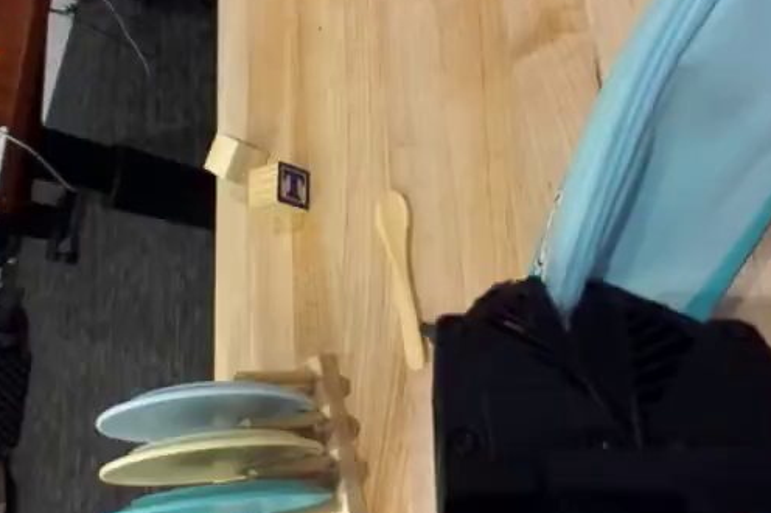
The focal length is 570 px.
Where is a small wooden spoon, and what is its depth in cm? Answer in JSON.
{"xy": [392, 205], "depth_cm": 35.3}
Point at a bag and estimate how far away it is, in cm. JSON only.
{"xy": [751, 44], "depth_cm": 19.7}
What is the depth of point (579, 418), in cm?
11.3
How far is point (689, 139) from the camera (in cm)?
19.6
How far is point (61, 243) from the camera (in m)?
2.453
